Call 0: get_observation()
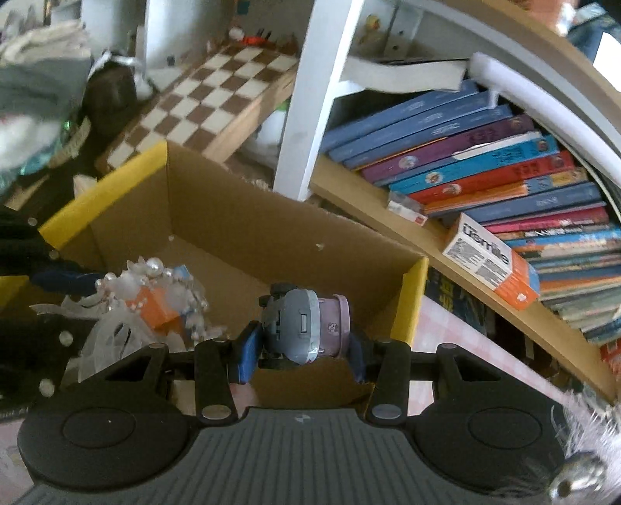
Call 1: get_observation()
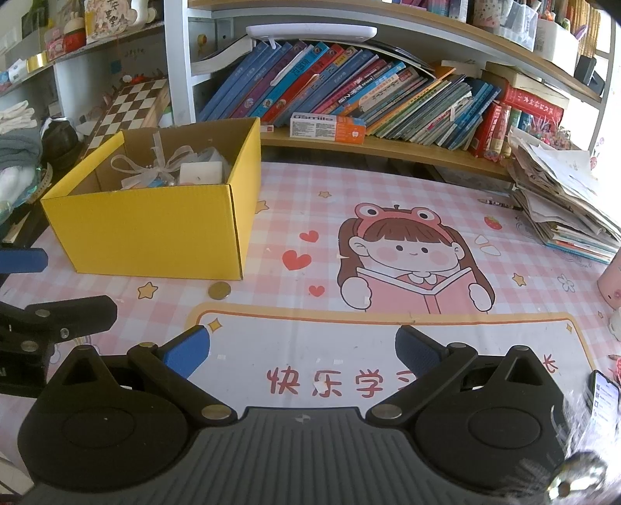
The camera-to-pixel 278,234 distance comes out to 15 inches.
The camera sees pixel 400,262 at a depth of 14 inches.
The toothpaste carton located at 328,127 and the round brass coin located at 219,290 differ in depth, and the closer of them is the round brass coin.
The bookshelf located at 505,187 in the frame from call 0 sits 11 inches from the camera.
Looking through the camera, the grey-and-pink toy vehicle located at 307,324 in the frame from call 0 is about 5 inches away.
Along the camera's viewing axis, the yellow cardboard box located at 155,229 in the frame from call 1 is 10 inches out.
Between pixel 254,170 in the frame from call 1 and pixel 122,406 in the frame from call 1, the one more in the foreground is pixel 122,406 in the frame from call 1.
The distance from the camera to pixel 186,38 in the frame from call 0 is 18 inches.
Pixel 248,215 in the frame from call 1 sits 14 inches from the camera.
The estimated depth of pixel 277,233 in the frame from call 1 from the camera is 15 inches.
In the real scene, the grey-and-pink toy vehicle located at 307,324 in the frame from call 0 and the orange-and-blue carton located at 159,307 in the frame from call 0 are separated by 3 inches, point to point.
